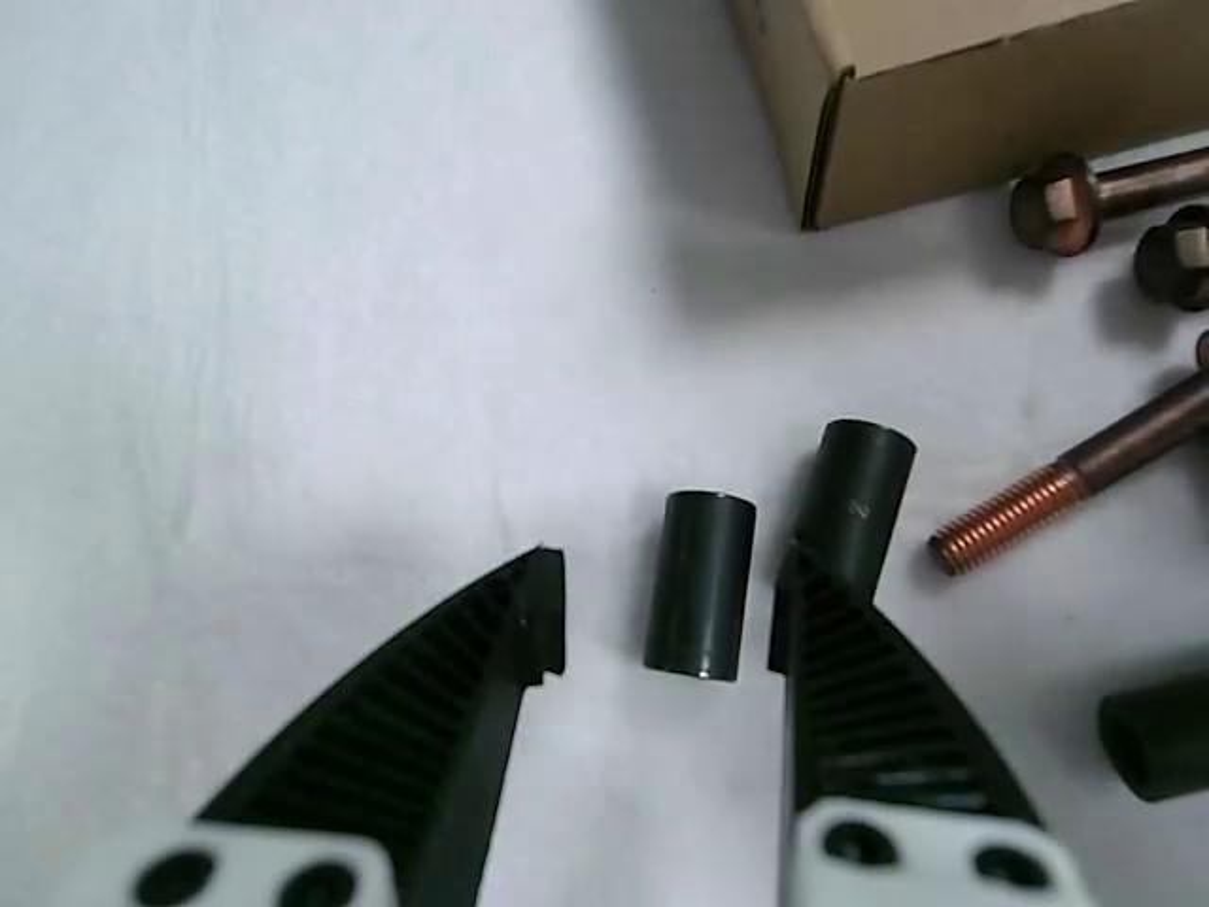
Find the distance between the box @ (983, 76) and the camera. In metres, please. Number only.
0.147
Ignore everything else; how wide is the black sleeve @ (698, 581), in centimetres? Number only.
1.7
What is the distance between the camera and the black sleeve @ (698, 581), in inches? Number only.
6.2
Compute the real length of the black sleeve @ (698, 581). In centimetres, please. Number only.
3.3
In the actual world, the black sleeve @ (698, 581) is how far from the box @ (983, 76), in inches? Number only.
3.9
